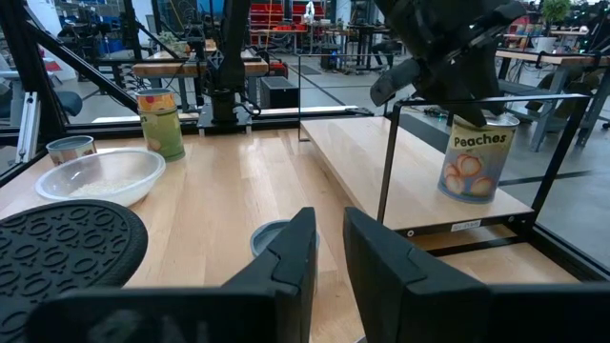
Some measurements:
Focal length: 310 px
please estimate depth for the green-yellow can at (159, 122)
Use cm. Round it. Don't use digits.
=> Fifty-five centimetres
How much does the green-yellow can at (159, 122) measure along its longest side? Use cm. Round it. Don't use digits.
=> Nine centimetres
